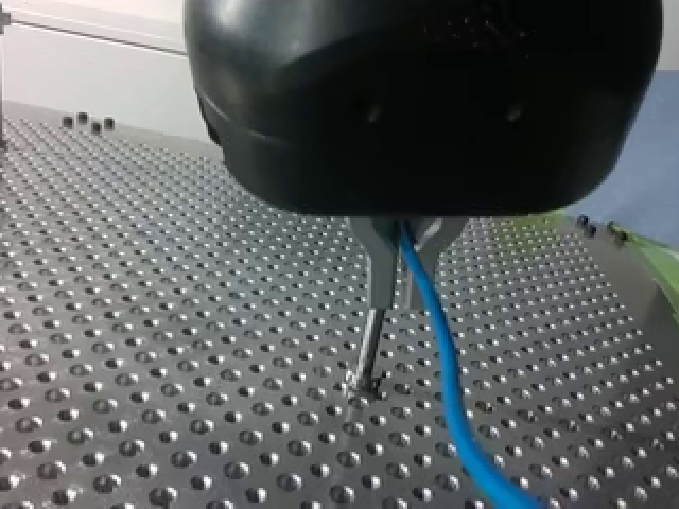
- closest to lens, the spot at pixel (253, 327) or the spot at pixel (232, 457): The spot at pixel (232, 457)
- the spot at pixel (306, 361)/the spot at pixel (3, 47) closer to camera: The spot at pixel (306, 361)
- the thin post at (368, 350) depth estimate: 29.8 cm
- sensor-to-spot at pixel (98, 266) distance: 37.7 cm
- farther-by the spot at pixel (32, 160) vs the spot at pixel (257, 452): 28.5 cm
- the thin post at (368, 350) distance from the spot at pixel (32, 160): 37.3 cm
